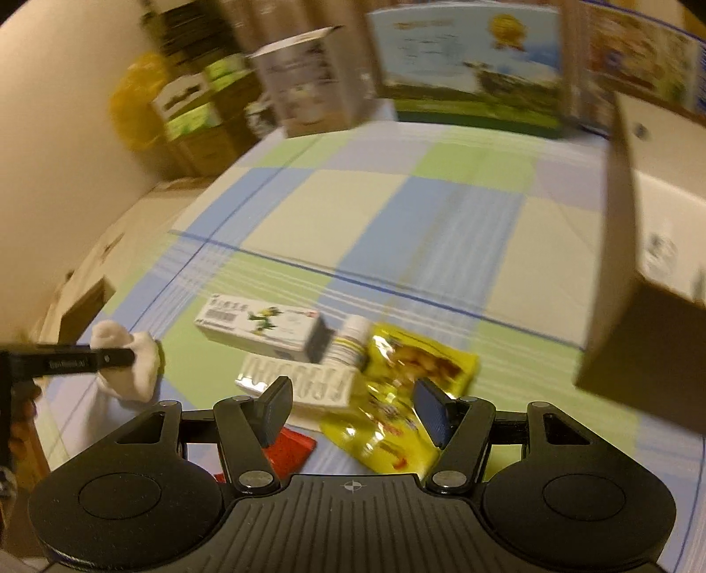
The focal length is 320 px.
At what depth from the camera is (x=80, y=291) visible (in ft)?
3.55

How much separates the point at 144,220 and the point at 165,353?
1252 mm

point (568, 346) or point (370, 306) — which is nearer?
point (568, 346)

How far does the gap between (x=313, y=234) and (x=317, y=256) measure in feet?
0.13

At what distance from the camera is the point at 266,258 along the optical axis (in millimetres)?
360

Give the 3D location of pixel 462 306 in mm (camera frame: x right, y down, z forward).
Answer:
(90, 0, 258)

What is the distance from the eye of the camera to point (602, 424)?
0.17m

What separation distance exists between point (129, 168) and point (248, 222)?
60.36 inches

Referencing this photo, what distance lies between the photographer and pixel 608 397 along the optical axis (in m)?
0.17

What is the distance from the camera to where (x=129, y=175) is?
54.02 inches

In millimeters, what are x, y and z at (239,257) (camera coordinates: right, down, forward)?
(-133, -59, 378)

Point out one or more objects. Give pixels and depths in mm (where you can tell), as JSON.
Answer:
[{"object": "small bottle", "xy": [353, 340], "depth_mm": 237}, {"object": "red packet", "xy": [291, 450], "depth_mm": 208}, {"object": "yellow snack packet", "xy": [405, 397]}, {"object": "white plastic clip", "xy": [300, 384], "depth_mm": 203}, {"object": "white medicine box", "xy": [260, 326], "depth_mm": 265}]

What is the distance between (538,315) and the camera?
0.23 metres

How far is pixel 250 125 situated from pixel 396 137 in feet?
2.71

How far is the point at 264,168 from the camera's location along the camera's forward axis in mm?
508

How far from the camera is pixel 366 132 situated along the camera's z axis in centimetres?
49.8

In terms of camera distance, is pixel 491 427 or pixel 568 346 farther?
pixel 568 346

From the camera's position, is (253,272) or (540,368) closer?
(540,368)
